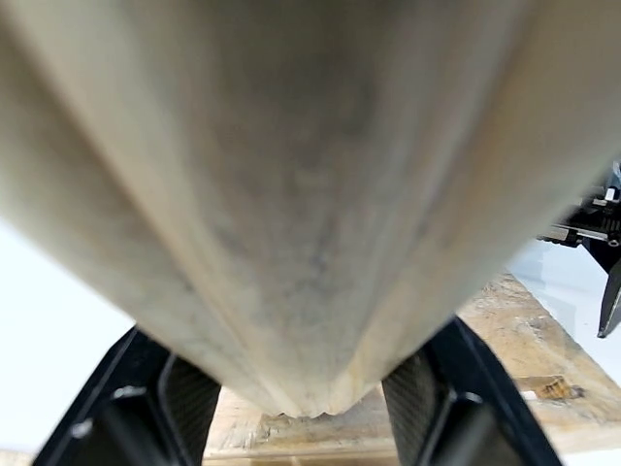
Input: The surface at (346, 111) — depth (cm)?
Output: approx. 3.6 centimeters
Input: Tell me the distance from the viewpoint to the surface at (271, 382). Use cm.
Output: approx. 7.1 centimeters
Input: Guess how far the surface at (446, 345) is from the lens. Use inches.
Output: approx. 2.4 inches
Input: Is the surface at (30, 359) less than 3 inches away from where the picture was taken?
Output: no
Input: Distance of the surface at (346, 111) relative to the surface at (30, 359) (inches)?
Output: approx. 8.8 inches
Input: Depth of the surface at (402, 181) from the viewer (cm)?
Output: approx. 4.1 centimeters
